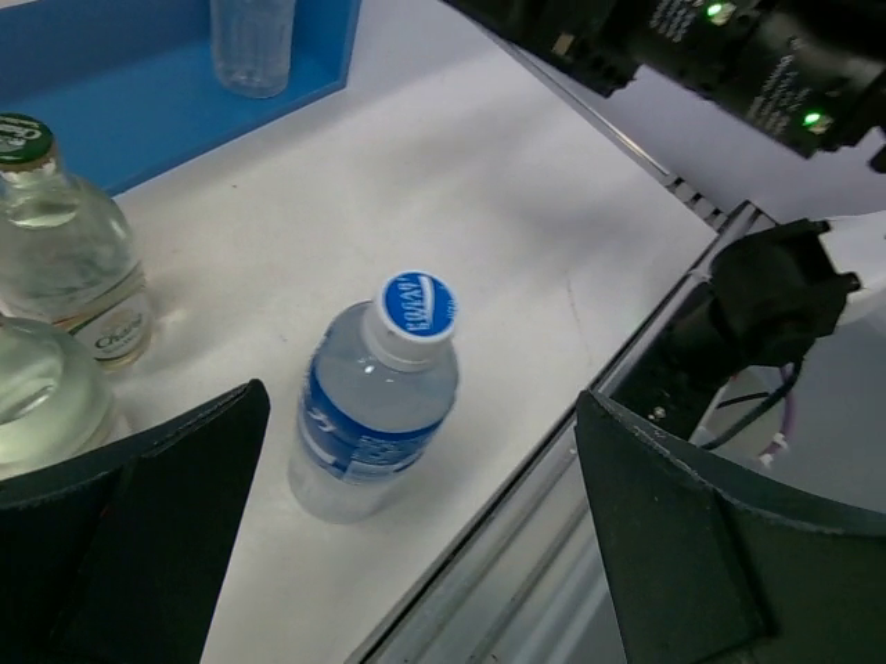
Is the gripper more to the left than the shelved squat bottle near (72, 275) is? No.
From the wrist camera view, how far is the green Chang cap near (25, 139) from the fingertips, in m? Approximately 0.190 m.
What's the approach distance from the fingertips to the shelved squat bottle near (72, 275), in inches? Close to 3.7 in.
